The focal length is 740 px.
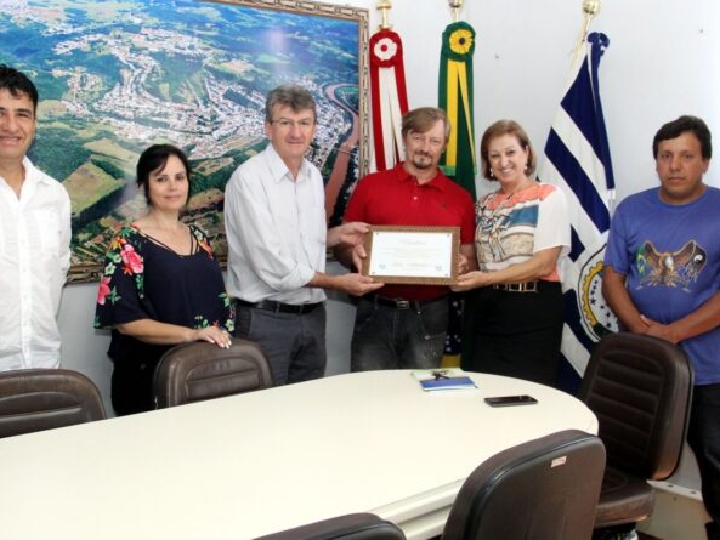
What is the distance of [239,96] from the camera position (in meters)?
3.73

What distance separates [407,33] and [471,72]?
550mm

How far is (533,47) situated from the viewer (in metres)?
4.33

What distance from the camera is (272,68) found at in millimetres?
3856

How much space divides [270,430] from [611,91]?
278cm

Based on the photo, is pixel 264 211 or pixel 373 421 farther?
pixel 264 211

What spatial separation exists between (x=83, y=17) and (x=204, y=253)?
1.19 meters

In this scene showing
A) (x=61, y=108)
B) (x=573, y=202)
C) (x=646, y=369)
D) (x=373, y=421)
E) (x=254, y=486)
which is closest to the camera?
(x=254, y=486)

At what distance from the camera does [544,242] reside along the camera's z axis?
3279mm

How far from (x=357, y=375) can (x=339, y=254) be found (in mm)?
1135

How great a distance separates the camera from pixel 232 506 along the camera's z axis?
1.57 m

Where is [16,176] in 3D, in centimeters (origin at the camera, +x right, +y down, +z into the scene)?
(-124, -34, 265)

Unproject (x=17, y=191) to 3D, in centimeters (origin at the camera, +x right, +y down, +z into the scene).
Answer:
(-123, -28, 263)

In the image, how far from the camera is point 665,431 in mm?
2477

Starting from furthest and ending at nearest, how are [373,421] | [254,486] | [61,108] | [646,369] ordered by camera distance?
1. [61,108]
2. [646,369]
3. [373,421]
4. [254,486]

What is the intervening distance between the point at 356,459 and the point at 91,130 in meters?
2.13

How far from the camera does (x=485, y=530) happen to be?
4.47 ft

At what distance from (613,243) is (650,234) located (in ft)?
0.61

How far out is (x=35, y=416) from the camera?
7.11 ft

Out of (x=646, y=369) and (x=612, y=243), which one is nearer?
(x=646, y=369)

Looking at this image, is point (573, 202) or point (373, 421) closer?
point (373, 421)

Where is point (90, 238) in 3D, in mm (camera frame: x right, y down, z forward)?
(-1200, -141, 3271)

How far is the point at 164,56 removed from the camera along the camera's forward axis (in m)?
3.47
